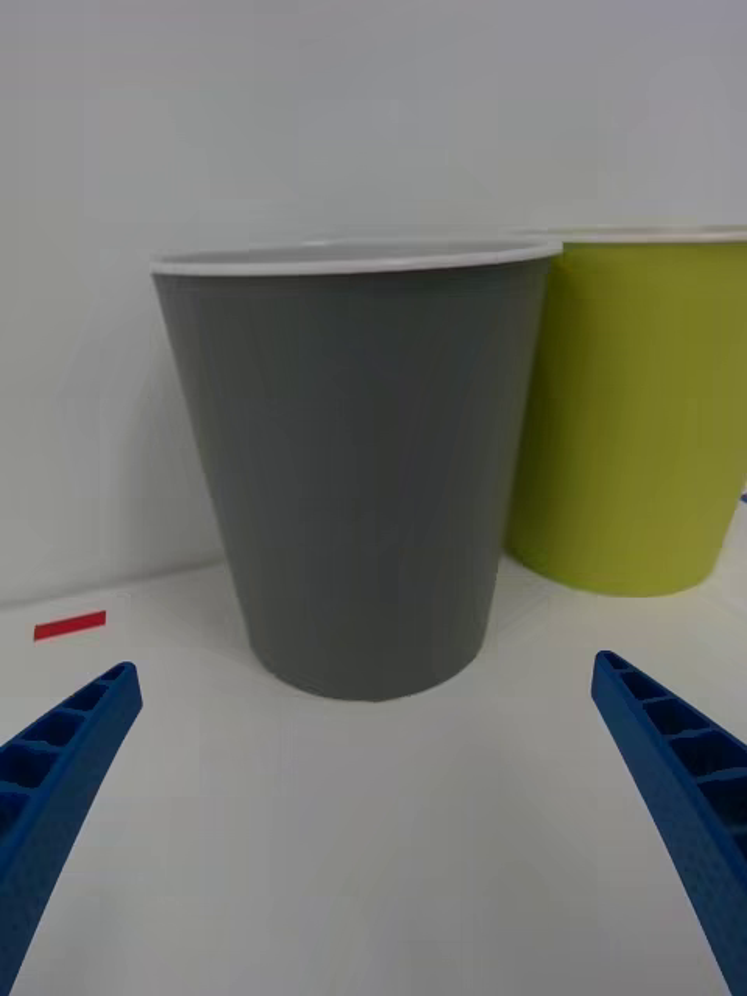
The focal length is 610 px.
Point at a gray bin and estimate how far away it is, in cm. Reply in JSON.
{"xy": [358, 455], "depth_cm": 26.6}
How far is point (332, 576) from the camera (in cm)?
30.2
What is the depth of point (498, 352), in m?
0.27
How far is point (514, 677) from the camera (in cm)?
34.8
